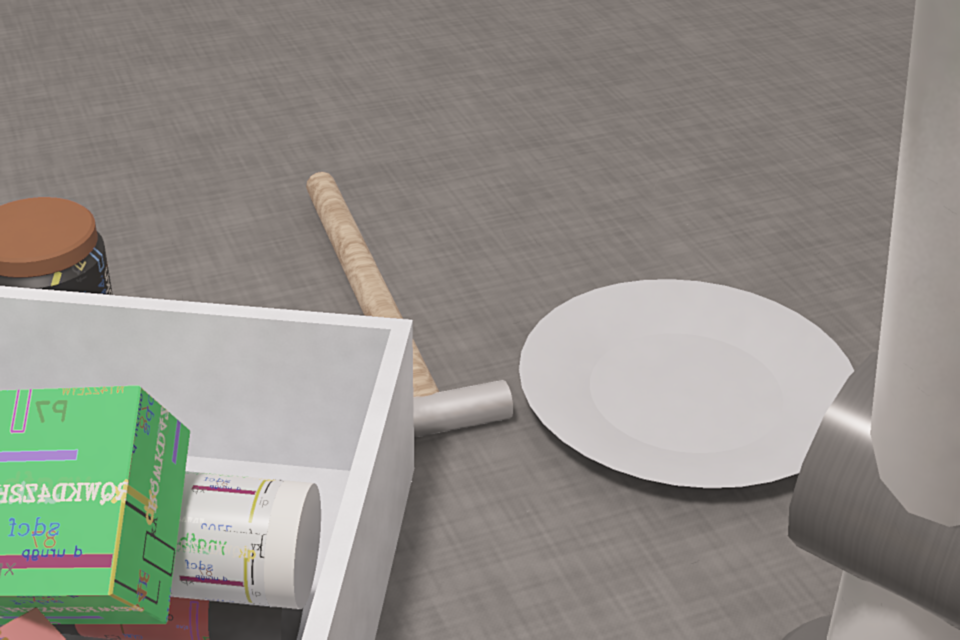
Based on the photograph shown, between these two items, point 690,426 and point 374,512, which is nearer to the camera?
point 374,512

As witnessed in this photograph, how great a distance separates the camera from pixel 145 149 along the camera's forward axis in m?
1.256

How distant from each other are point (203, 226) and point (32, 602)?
22.22 inches

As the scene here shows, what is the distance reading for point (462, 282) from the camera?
108.8 cm

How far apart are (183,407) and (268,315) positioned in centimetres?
9.7

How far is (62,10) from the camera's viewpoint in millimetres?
1509

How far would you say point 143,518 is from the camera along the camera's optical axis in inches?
25.17

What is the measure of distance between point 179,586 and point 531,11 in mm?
981

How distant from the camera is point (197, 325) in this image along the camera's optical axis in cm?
84.6

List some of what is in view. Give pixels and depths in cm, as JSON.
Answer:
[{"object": "hammer", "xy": [381, 302], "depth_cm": 101.9}]

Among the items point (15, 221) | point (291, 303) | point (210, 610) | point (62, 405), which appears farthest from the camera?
point (291, 303)

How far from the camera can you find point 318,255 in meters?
1.116

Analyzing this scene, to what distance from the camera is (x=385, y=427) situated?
0.763 meters

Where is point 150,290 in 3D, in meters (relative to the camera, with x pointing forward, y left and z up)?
(1.071, 0.256, 0.023)

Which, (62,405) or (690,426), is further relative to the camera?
(690,426)

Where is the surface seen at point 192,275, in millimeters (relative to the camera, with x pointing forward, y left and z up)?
(1089, 227, 35)

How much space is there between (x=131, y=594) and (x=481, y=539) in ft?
0.923

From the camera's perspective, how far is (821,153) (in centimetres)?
127.3
